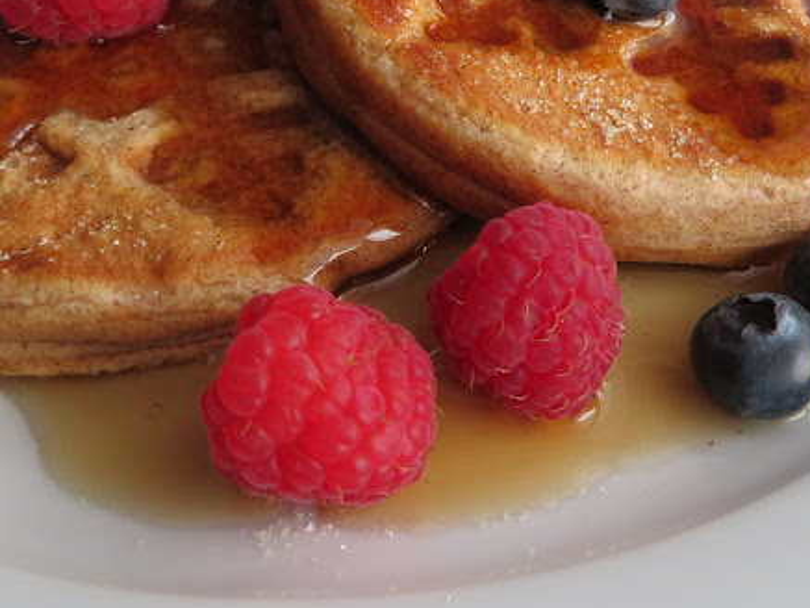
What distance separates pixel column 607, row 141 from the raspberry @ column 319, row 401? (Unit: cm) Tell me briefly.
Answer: Roughly 4.7 centimeters in a straight line.
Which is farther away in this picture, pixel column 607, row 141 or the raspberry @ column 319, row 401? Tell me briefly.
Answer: Pixel column 607, row 141, I'd say.
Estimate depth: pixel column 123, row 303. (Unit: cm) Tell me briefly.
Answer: Close to 19.0 centimeters.
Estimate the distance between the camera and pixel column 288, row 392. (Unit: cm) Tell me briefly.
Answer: Looks like 17.0 centimeters.
